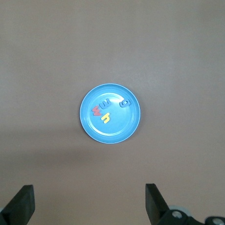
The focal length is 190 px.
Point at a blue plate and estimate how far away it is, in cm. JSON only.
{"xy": [114, 134], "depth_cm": 63.7}
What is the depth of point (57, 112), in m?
0.642
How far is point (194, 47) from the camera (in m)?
0.619
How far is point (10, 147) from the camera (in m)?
0.655
